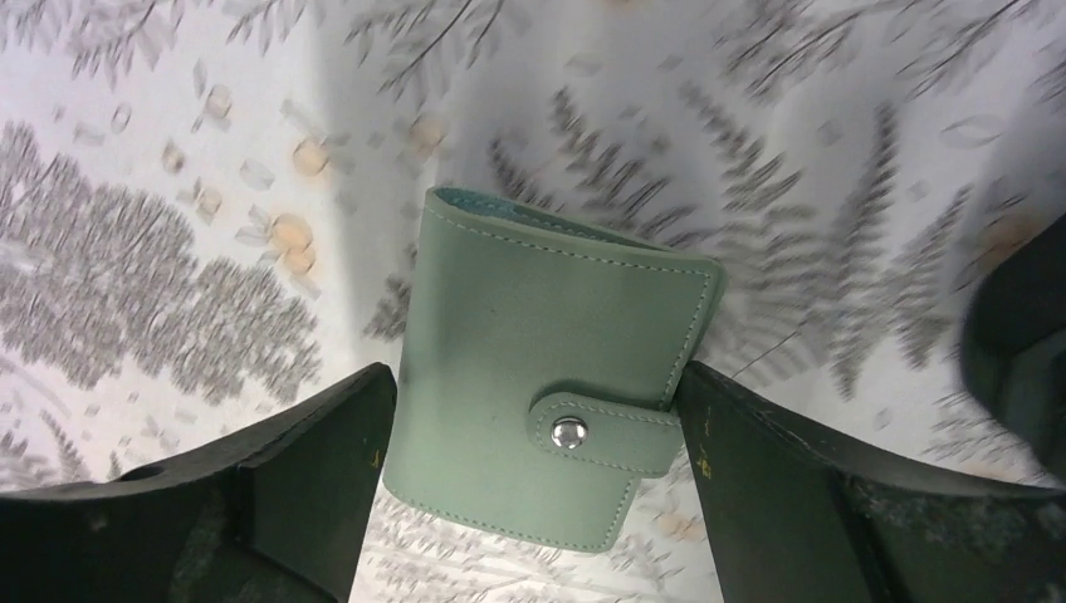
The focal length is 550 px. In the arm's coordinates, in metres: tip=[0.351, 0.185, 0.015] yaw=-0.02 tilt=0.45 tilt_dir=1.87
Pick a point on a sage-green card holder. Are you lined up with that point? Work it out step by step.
Sage-green card holder: at (561, 313)
Where the gripper would land: (535, 374)
Error right in the image ≈ 0.008 m
Error up in the image ≈ 0.024 m
Image right, in the arm's axes = (cos(yaw), sin(yaw)) = (cos(-0.02), sin(-0.02)) = (1.000, -0.020)
Image up, in the arm's axes = (-sin(yaw), cos(yaw)) = (0.020, 1.000)
Move = error right × image right + error up × image up = 0.008 × (1.000, -0.020) + 0.024 × (0.020, 1.000) = (0.008, 0.024) m
Goal = tip + move = (0.351, 0.185) + (0.008, 0.024) = (0.359, 0.209) m
Distance to move = √(0.008² + 0.024²) = 0.025 m
Lined up (within 0.02 m)? 0.025 ≥ 0.02, so no
